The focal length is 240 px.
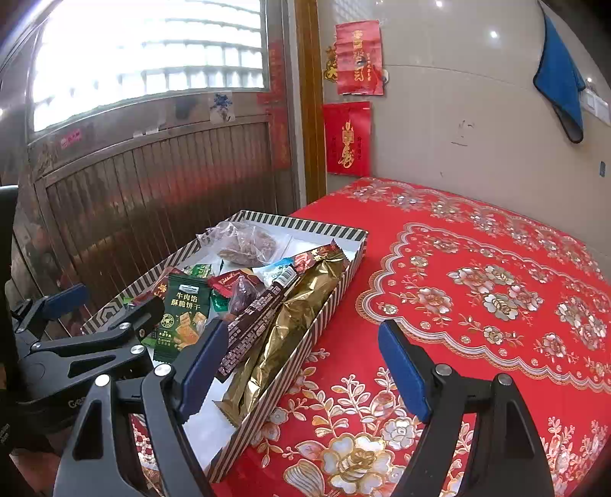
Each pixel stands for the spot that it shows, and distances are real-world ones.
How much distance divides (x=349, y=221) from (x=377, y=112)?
17.82 inches

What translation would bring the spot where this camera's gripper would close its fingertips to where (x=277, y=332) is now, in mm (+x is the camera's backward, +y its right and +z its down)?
(-48, -21, 21)

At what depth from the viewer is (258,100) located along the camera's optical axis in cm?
53.8

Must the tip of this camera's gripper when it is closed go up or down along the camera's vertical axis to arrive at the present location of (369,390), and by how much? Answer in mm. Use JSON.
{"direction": "down", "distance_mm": 72}

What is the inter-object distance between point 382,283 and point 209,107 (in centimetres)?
51.6

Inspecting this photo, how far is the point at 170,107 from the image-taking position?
1.175ft

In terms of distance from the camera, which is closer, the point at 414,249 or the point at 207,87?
the point at 414,249

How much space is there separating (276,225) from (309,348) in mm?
230

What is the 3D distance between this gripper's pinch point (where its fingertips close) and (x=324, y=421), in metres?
0.09

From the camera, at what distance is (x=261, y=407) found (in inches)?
5.24

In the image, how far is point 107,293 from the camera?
361 mm

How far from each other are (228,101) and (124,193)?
1.079 feet

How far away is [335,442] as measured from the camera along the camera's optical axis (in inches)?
5.16

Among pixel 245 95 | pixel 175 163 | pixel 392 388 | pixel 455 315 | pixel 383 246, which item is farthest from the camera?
pixel 245 95

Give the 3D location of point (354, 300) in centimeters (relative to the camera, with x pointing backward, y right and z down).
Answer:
(-25.8, 5.8, 4.8)

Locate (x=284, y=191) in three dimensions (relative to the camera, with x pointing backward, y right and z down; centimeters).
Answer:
(-75.8, -6.2, -22.1)

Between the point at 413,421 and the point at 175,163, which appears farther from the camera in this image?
the point at 175,163

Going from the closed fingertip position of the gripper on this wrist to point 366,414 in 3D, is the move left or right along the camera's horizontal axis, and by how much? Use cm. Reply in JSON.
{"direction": "right", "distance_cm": 4.8}

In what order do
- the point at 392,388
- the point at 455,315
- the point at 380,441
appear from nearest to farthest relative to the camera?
the point at 380,441 < the point at 392,388 < the point at 455,315

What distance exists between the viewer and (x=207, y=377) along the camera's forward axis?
0.08 metres

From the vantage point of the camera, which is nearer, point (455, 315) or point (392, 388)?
point (392, 388)

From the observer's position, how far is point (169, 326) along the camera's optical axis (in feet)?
0.64

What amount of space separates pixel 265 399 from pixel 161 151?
1.602 ft

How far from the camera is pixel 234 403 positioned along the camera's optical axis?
14.3 cm

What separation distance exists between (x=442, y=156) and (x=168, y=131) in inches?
28.37

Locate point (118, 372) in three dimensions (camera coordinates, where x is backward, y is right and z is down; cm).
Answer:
(-7.1, -8.2, 5.1)

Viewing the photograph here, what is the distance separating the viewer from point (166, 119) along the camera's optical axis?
36.3 centimetres
